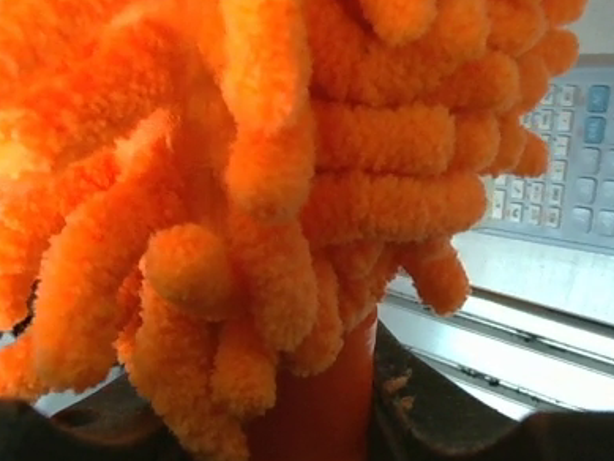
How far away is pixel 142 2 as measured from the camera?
0.065 metres

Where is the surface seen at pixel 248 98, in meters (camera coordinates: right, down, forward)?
(-0.006, -0.013, 0.062)

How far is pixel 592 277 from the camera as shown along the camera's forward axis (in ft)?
0.956

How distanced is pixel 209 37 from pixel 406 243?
1.58 inches

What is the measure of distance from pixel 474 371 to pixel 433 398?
27.0cm

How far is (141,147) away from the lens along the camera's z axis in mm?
71

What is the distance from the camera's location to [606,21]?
274 millimetres

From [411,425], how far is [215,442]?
0.023 meters

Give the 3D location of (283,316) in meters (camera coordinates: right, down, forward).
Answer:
(-0.003, 0.009, 0.068)

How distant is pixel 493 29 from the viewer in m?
0.076

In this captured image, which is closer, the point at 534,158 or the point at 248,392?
the point at 248,392

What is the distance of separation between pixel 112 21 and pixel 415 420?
5.8 centimetres

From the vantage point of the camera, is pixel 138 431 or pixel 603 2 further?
pixel 603 2

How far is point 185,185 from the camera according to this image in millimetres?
71

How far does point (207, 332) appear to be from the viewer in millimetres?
72

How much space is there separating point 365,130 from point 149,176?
0.082 feet

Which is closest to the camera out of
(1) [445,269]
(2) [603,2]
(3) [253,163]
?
(3) [253,163]

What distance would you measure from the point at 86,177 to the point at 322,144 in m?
0.029

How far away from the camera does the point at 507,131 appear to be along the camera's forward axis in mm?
88

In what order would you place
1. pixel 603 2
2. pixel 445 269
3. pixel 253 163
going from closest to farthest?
pixel 253 163 → pixel 445 269 → pixel 603 2

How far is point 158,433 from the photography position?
0.221 feet

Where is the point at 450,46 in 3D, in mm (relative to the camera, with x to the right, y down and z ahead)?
(16, -21, 71)
